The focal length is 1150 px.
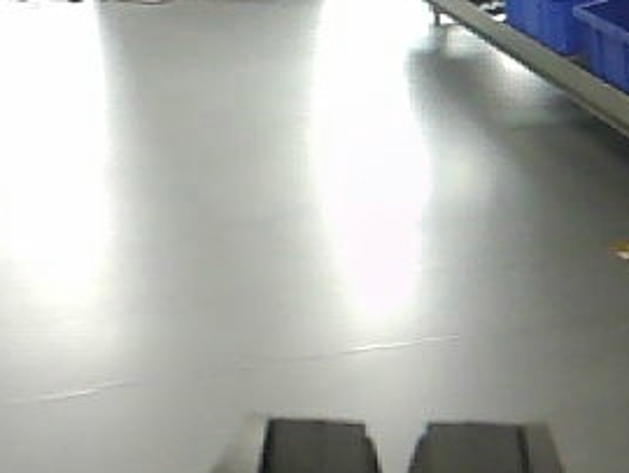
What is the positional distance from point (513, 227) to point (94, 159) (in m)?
1.09

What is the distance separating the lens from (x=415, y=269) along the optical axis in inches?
90.17

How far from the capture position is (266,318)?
83.31 inches

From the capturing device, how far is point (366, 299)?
85.69 inches

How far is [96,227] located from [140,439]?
34.01 inches

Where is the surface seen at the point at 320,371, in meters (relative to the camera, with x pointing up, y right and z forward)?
(-0.228, 0.009, 1.940)

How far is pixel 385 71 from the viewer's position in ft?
11.64

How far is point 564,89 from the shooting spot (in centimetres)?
288.3

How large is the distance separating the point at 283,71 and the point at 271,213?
1.10 metres

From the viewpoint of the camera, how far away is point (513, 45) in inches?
123.74

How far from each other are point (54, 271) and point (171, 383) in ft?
1.71

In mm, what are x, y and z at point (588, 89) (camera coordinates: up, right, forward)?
(352, 656, 2761)

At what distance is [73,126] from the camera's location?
3.16 metres

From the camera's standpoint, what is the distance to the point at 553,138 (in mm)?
2968

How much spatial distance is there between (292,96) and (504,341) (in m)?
1.51

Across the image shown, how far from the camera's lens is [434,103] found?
326.4 cm

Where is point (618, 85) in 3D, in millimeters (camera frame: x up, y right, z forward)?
(348, 697, 2642)

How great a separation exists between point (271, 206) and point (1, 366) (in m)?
0.81

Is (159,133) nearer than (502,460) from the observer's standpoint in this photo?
No
